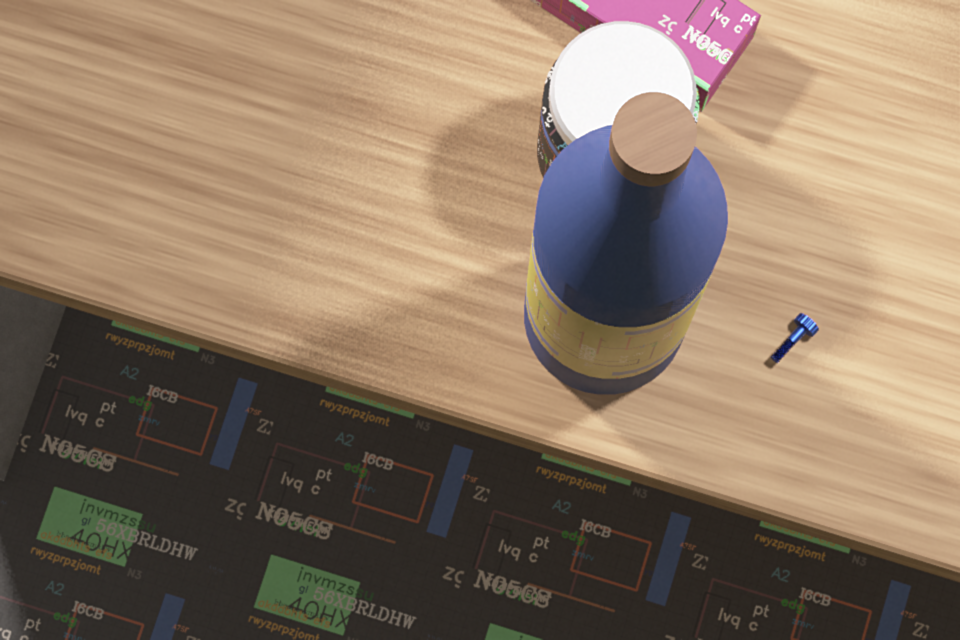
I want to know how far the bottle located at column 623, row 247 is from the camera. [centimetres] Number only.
96.4
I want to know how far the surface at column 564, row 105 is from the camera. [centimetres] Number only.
110.1
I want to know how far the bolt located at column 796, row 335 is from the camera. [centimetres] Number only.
117.5
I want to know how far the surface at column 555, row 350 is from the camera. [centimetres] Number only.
112.5
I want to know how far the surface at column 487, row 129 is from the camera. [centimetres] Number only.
120.4
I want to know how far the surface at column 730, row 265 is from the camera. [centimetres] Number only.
119.1
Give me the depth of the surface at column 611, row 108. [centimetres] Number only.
110.1
